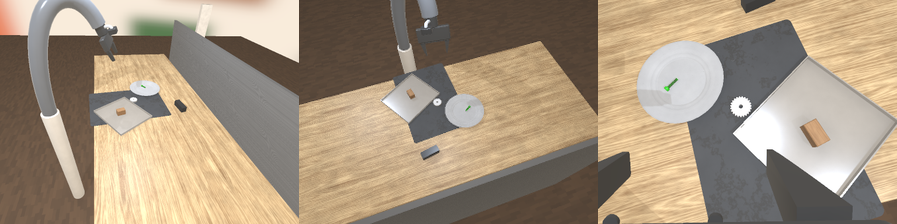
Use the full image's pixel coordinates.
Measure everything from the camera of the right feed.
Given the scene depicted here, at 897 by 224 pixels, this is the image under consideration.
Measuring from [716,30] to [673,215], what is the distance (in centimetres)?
42.7

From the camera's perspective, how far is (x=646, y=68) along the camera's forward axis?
16.13 inches

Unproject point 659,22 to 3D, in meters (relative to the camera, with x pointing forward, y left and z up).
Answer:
(0.454, 0.240, 0.244)

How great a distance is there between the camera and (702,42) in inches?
17.32

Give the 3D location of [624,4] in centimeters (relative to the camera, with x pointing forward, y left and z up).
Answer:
(47.0, 35.7, 31.3)

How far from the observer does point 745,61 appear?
16.77 inches

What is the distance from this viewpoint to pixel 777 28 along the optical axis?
0.445 metres

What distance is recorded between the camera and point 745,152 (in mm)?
382

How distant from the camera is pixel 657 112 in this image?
387 mm

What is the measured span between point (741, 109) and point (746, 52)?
0.475 ft

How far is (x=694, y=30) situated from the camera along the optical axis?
448mm

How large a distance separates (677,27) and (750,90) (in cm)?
26.3

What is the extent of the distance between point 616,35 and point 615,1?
12.1 cm

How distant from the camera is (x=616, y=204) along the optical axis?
1.185ft
